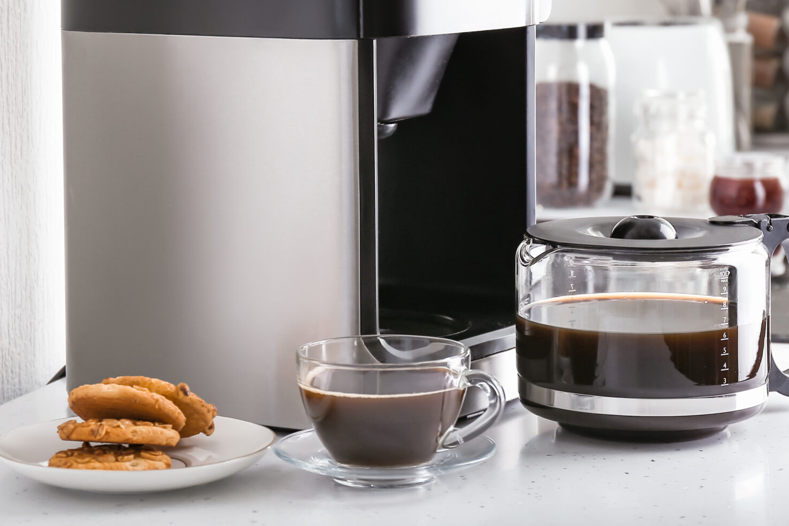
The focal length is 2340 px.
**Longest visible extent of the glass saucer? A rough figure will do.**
approximately 0.1 m

